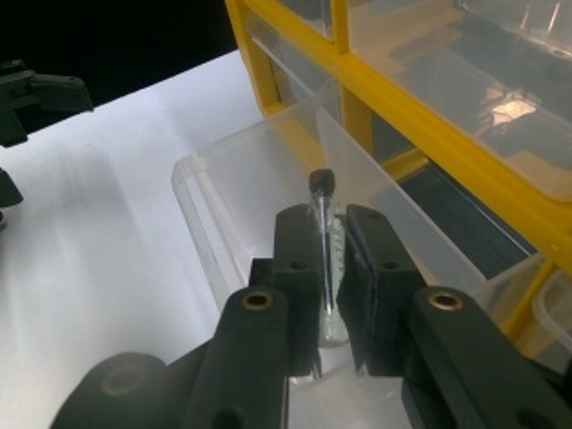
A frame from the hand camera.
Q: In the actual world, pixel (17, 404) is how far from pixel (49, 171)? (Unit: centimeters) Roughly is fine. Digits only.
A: 21
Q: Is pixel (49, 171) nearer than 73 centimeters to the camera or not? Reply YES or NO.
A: YES
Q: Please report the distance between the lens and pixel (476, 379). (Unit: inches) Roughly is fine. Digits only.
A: 2
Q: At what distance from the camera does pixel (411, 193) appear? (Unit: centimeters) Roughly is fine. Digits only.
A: 26
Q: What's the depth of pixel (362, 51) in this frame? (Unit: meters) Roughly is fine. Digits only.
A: 0.17
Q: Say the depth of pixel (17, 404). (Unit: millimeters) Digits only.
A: 233
